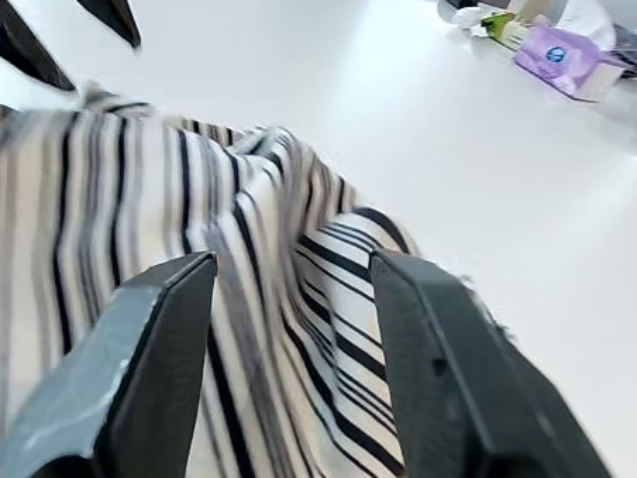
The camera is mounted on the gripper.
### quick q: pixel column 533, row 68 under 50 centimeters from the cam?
Nope.

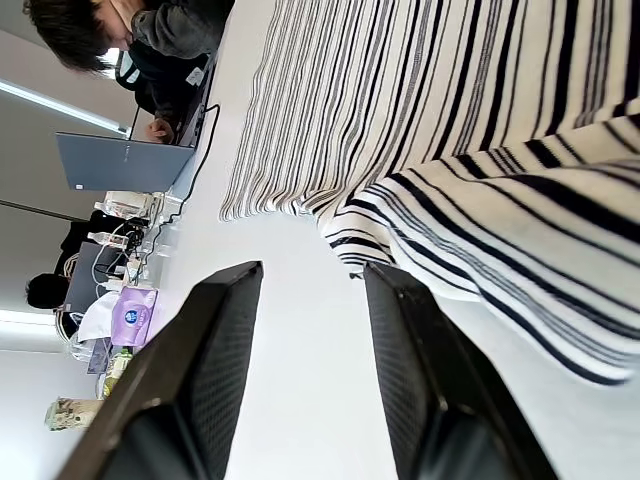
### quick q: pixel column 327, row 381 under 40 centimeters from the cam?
Yep.

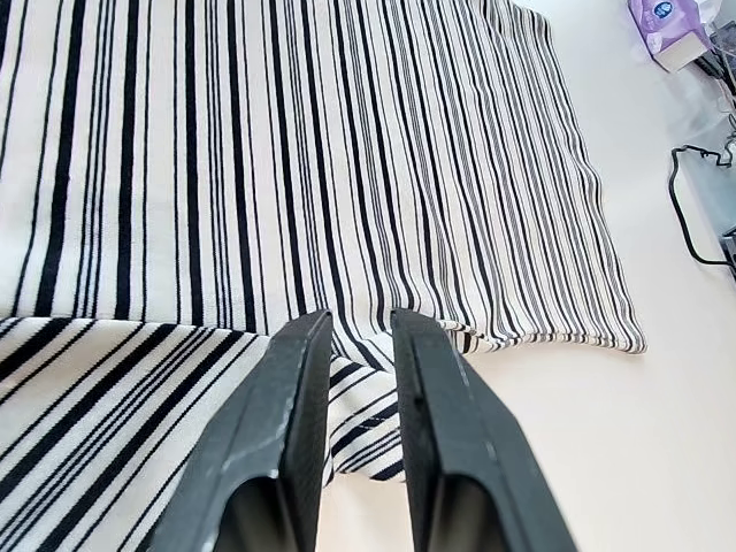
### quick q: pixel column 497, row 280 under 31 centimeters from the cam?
Yep.

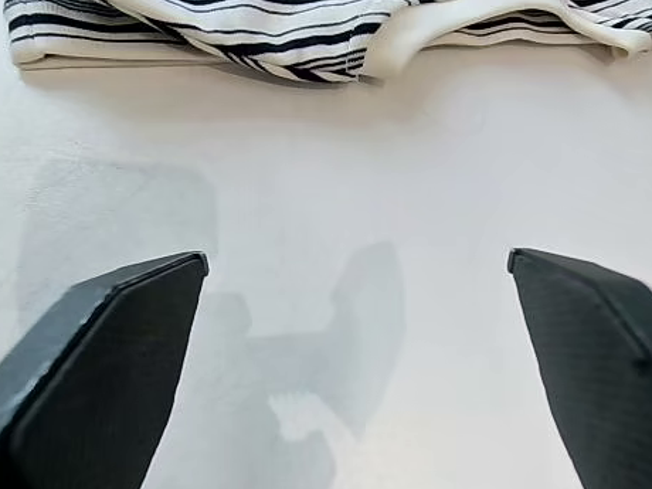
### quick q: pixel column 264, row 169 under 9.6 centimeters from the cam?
Nope.

